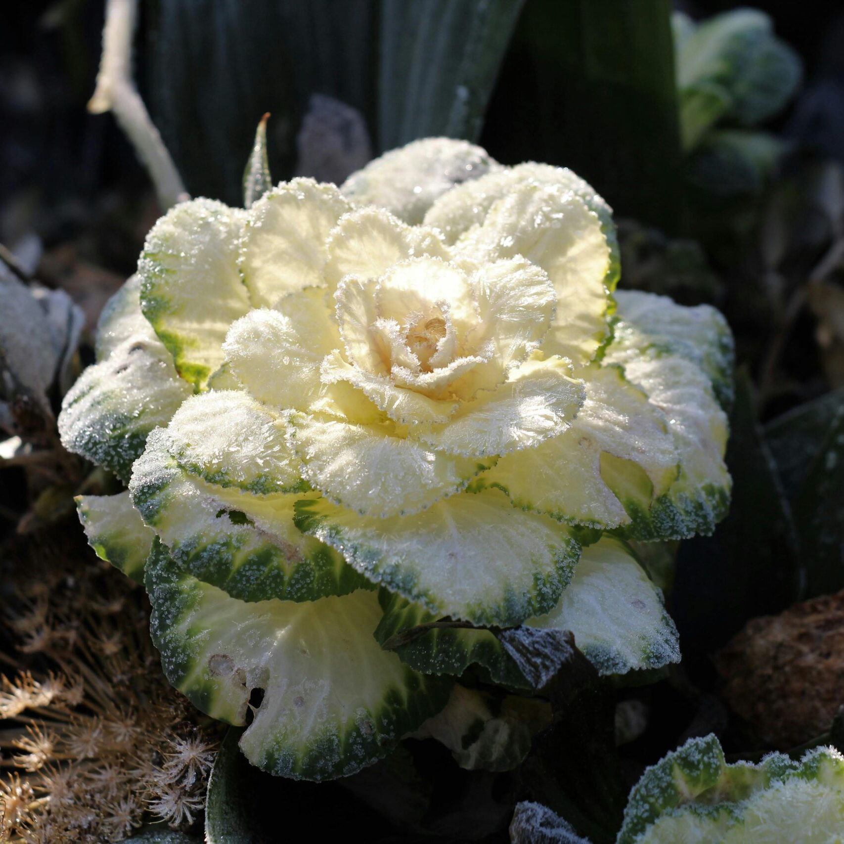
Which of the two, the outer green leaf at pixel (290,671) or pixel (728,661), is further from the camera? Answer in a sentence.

Comparing pixel (728,661) and the outer green leaf at pixel (290,671), the more distant object is pixel (728,661).

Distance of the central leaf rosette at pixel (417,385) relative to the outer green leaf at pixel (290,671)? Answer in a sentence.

From the outer green leaf at pixel (290,671) to the central leaf rosette at pixel (417,385) it is 8.3 cm.

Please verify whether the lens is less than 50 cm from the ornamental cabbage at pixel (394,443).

yes

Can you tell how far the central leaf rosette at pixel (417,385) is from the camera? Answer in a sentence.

The photo places the central leaf rosette at pixel (417,385) at a depth of 35.8 cm.

